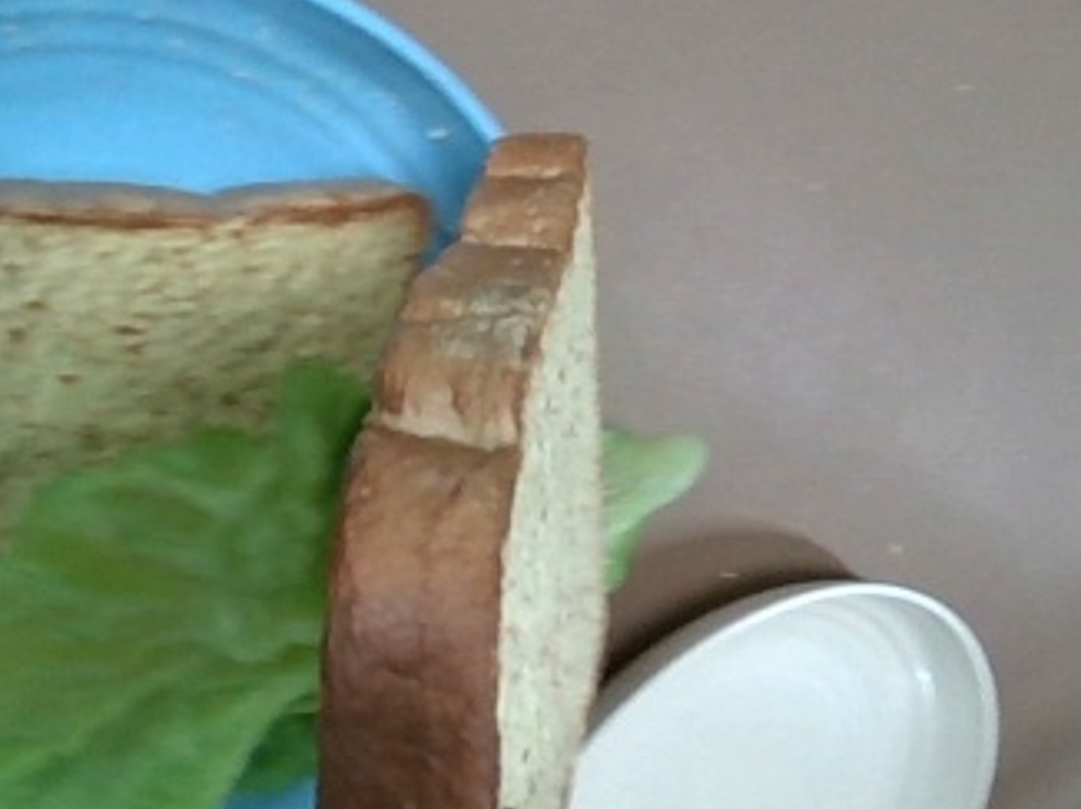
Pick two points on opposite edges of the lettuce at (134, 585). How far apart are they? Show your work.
Real span: about 5.9 cm
Edges: (78, 472), (237, 789)
Apparent span = sqrt((237 - 78)^2 + (789 - 472)^2) = 355 px
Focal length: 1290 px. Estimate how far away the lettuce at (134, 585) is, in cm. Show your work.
Depth = focal length * real span / apparent span = 1290 * 5.9 / 355 = 21.4 cm
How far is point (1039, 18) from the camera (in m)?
0.356
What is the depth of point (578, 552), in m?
0.188
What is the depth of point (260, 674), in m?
0.196
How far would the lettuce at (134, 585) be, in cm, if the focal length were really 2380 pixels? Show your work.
Depth = focal length * real span / apparent span = 2380 * 5.9 / 355 = 39.6 cm
